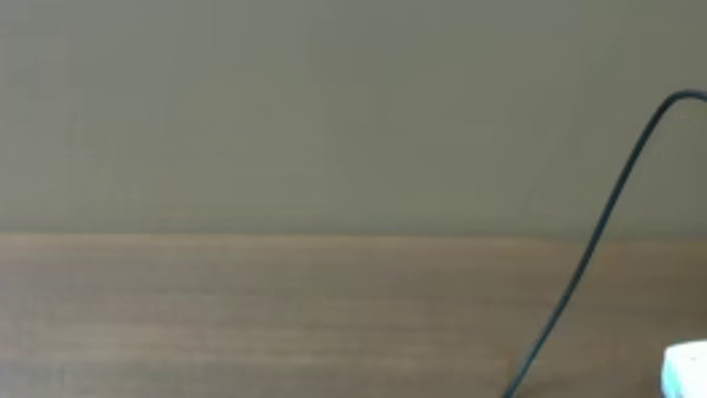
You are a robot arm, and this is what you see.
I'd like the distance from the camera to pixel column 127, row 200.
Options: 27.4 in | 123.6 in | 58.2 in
27.4 in
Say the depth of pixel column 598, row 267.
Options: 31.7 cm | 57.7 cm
57.7 cm
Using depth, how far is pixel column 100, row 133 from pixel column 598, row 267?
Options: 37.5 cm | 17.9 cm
37.5 cm
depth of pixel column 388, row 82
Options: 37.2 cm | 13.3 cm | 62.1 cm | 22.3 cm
62.1 cm
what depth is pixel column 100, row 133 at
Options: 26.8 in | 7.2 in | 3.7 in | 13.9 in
26.8 in
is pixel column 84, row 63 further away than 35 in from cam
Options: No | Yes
No
